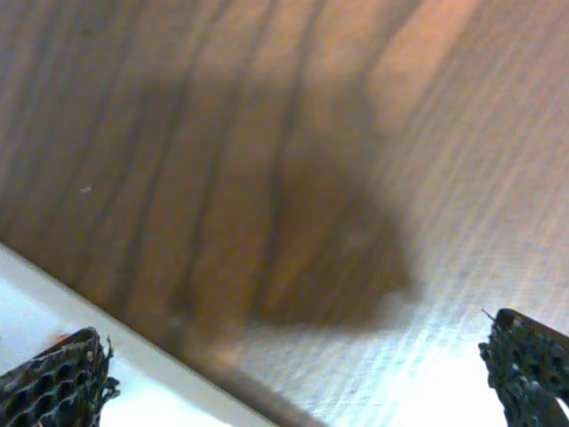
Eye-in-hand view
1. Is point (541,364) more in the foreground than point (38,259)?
yes
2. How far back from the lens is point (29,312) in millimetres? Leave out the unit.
108
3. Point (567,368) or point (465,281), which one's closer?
point (567,368)
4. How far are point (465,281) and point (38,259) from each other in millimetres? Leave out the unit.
140
